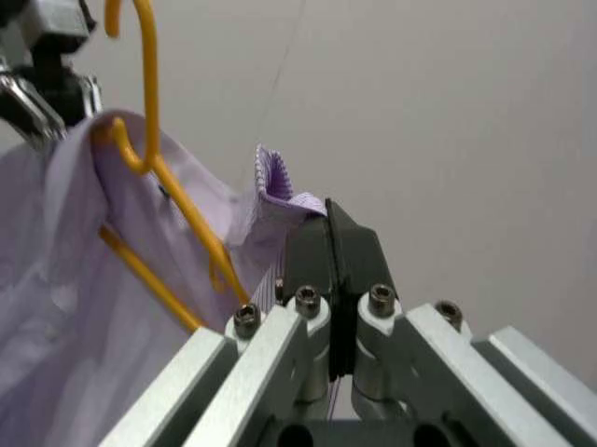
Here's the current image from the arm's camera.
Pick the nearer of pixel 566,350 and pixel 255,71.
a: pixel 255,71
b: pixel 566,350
b
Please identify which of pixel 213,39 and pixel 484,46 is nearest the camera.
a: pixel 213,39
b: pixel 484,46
b
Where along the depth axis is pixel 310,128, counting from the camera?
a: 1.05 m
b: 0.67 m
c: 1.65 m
b
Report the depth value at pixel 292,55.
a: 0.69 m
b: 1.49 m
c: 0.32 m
a
